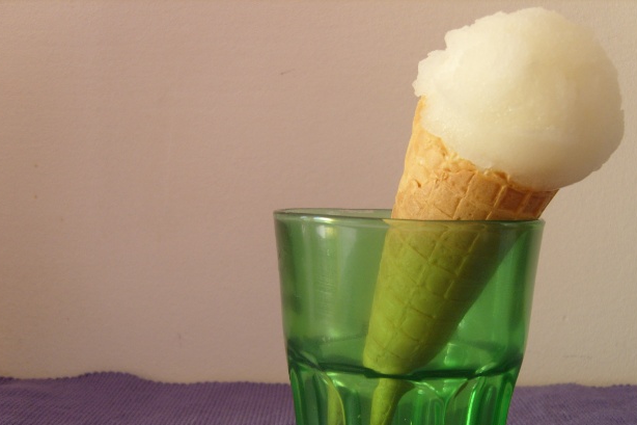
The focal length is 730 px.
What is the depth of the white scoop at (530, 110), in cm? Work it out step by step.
Endpoints: (414, 93), (621, 93)
Real span ≈ 6.3 cm
Span in the image = 621 - 414 = 207 px
Distance = focal length * real span / span in the image = 730 * 6.3 / 207 = 22.2 cm
